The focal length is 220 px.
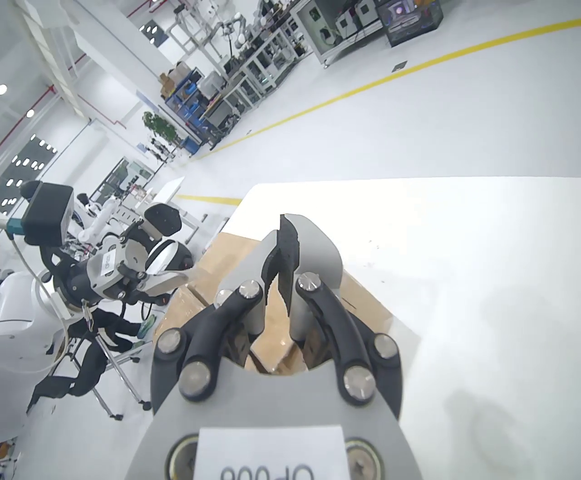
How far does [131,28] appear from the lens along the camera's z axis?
14.820ft

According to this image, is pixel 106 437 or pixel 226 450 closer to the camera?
pixel 226 450

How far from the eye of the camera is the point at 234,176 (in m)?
3.023

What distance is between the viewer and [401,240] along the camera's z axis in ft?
1.158

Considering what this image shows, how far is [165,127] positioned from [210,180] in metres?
3.527

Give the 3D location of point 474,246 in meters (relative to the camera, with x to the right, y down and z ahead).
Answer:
(0.254, 0.023, 0.278)

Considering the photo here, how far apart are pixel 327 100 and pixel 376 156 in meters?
1.371

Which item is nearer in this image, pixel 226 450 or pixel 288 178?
pixel 226 450

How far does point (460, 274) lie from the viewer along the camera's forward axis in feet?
0.892

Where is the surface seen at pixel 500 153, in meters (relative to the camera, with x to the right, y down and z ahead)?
(0.977, -0.341, 0.908)

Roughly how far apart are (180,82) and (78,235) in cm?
495.1

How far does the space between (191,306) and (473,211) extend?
0.463 m

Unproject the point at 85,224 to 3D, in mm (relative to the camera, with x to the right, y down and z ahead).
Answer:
(-1651, -35, 1723)

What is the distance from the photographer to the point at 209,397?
0.175ft

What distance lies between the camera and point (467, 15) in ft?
5.142

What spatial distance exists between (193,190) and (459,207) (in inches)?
170.08

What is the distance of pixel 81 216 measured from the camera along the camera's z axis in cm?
174.1

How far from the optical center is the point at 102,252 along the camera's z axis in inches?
10.76

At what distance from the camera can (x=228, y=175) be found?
3.255 m

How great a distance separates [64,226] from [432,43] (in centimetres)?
259.4

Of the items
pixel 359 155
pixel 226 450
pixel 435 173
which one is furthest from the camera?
pixel 359 155

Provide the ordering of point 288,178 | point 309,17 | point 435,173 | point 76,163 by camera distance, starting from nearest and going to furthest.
point 435,173
point 288,178
point 309,17
point 76,163
